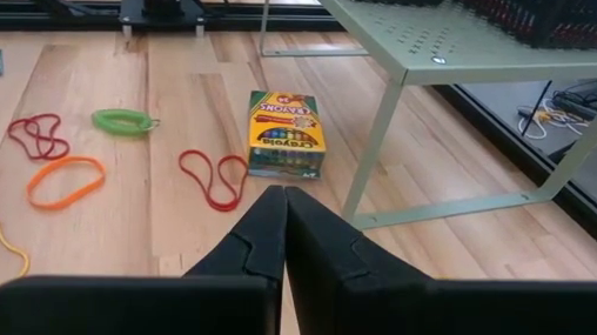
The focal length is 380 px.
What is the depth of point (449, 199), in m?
0.36
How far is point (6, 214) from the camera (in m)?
0.30
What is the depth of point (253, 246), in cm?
6.9
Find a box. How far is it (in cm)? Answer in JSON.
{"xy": [286, 134], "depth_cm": 37.5}
